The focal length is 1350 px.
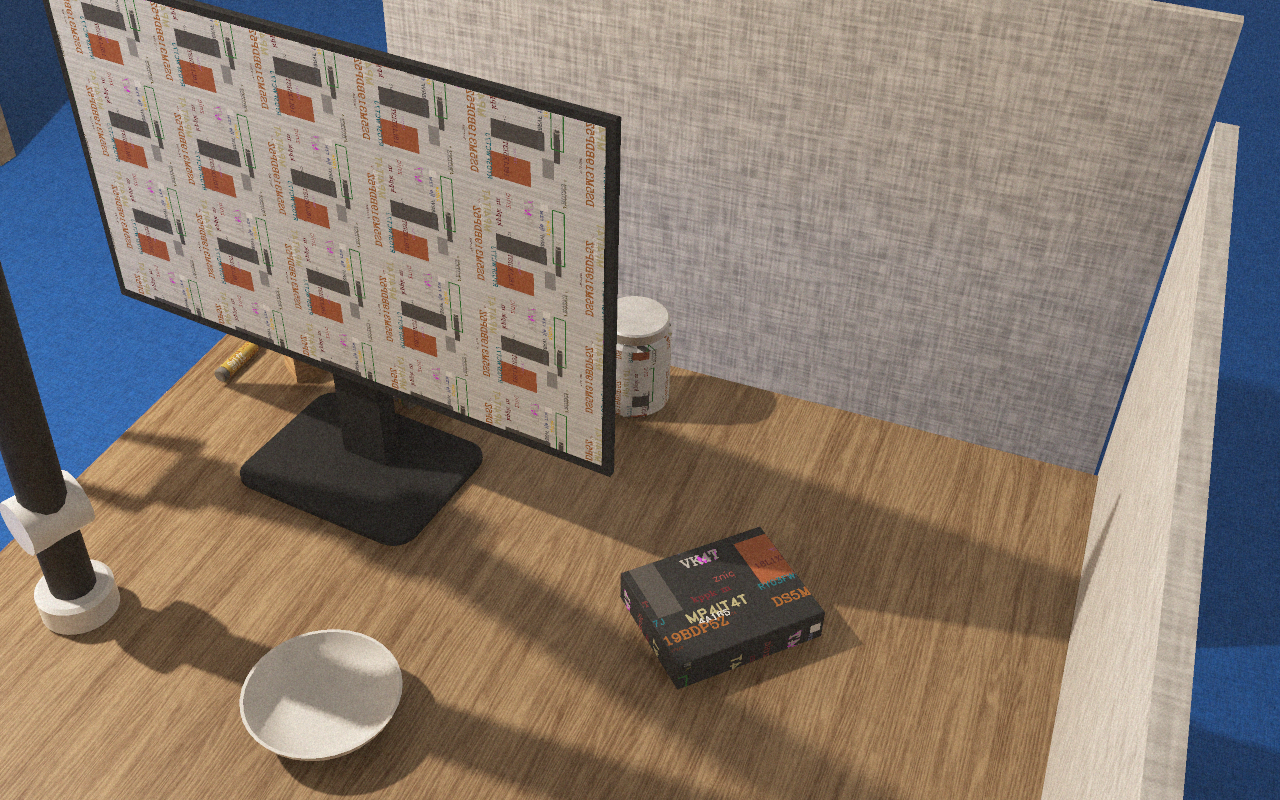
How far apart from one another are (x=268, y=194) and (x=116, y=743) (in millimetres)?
513

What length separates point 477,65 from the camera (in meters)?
1.813

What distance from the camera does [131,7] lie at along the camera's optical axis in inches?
47.66

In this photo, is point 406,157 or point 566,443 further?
point 566,443

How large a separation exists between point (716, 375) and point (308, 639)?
896 mm

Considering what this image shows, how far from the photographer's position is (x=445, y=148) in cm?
113.2

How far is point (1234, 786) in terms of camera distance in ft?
6.277

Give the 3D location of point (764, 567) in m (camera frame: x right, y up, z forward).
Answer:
(0.121, -0.163, 1.315)

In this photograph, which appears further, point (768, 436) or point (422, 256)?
point (768, 436)

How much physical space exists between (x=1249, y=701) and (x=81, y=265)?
2344mm

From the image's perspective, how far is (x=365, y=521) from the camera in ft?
4.542

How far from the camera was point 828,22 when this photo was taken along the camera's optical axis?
159.7cm

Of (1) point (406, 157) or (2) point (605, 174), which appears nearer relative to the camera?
(2) point (605, 174)

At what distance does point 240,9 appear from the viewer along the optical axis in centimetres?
379.6

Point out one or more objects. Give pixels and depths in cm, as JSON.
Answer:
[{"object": "box", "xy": [720, 606], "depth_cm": 127.5}, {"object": "monitor", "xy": [358, 241], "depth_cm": 124.9}]

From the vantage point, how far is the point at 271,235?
4.270 feet

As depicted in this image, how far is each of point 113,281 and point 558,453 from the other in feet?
5.971

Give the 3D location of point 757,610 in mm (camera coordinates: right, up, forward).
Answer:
(111, -198, 1273)
